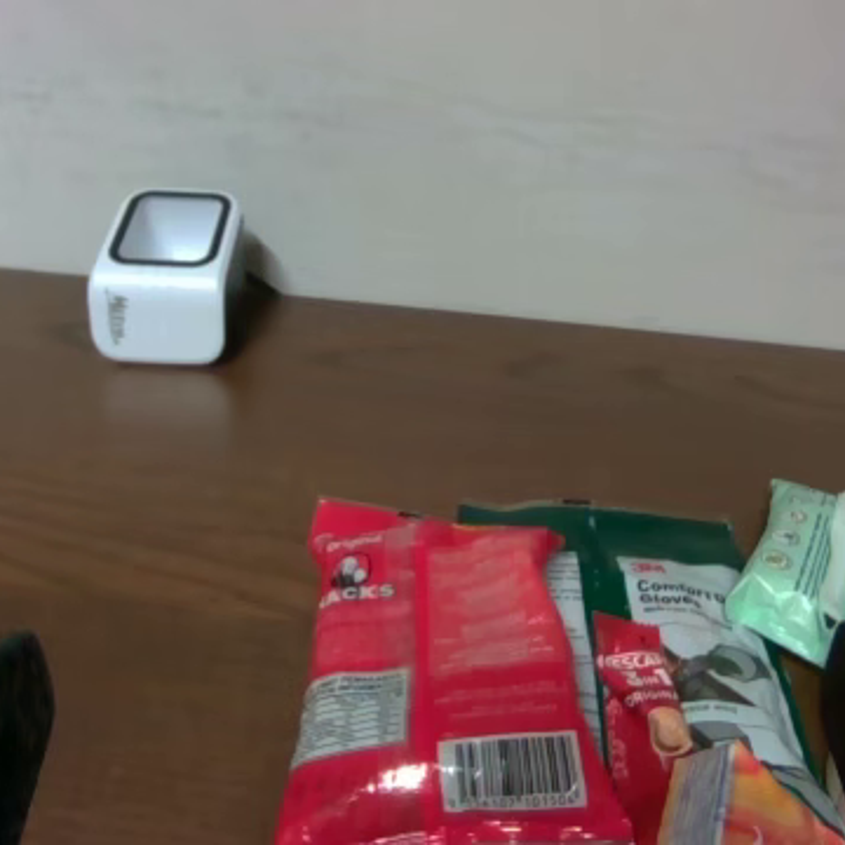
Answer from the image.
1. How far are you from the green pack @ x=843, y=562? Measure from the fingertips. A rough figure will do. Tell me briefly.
The Euclidean distance from the gripper fingertips to the green pack @ x=843, y=562 is 12 in.
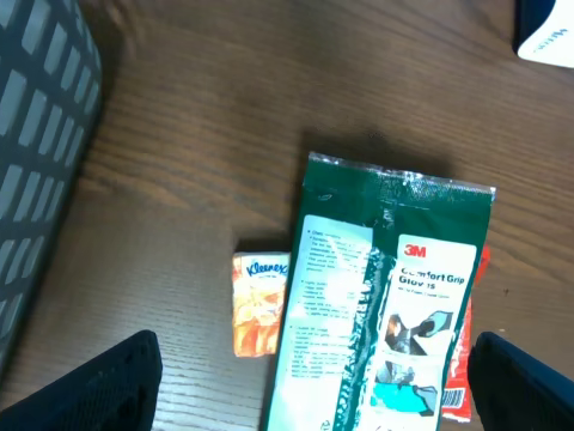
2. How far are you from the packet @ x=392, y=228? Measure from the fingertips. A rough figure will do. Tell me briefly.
The Euclidean distance from the gripper fingertips to the packet @ x=392, y=228 is 8 in.
